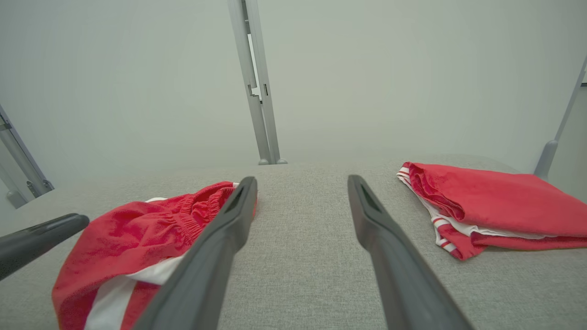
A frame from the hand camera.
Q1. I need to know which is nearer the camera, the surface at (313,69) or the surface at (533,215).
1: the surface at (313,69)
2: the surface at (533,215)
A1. 2: the surface at (533,215)

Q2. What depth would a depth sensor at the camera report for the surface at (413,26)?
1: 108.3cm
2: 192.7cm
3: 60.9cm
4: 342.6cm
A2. 3: 60.9cm

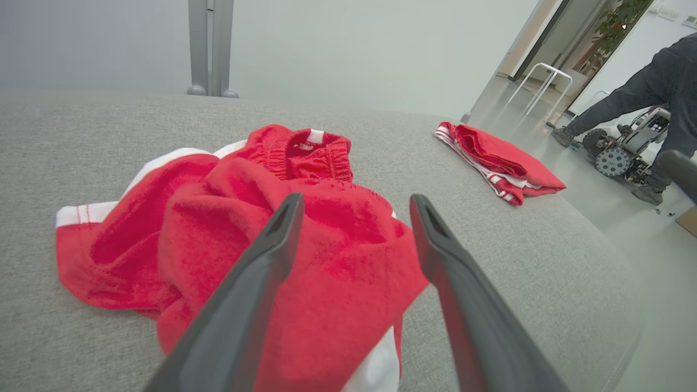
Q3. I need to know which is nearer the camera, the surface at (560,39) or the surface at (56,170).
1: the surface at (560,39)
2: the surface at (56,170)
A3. 2: the surface at (56,170)

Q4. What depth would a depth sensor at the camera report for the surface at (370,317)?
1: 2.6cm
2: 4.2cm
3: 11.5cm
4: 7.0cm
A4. 3: 11.5cm

